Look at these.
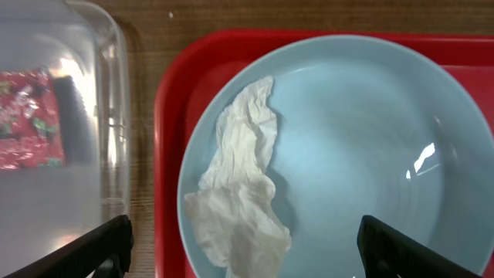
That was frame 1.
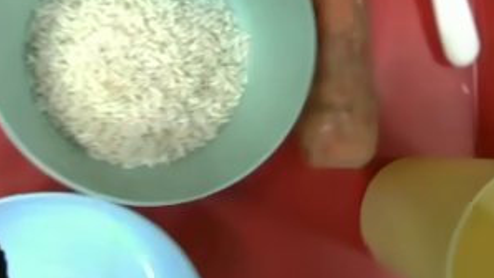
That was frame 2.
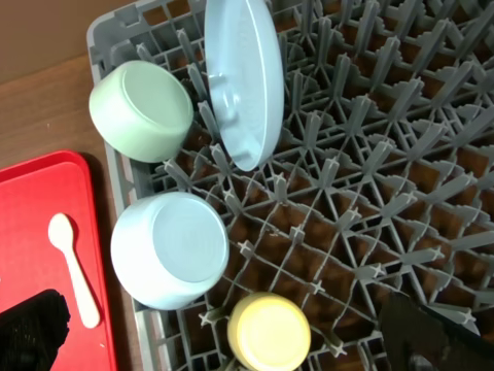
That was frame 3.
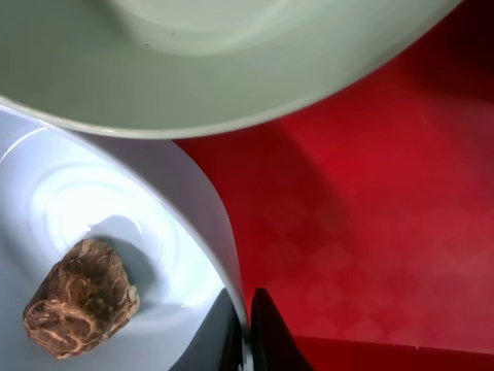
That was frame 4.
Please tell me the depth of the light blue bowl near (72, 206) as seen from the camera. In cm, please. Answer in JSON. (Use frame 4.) {"answer_cm": 11.7}
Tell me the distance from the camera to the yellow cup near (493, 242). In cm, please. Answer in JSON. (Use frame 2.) {"answer_cm": 22.5}
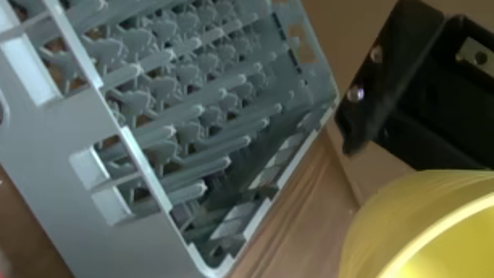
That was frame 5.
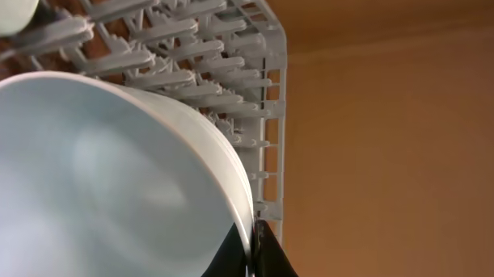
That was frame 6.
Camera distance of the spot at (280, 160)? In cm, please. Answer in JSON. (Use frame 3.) {"answer_cm": 41.9}
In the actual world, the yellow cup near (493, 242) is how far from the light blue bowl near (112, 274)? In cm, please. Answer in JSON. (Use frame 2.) {"answer_cm": 15.9}
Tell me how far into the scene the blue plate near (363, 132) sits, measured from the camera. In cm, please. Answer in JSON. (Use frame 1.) {"answer_cm": 16.4}
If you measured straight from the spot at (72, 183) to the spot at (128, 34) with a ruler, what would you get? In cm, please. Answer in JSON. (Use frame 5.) {"answer_cm": 19.9}
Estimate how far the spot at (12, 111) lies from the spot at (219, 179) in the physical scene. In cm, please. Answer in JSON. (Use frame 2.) {"answer_cm": 7.7}
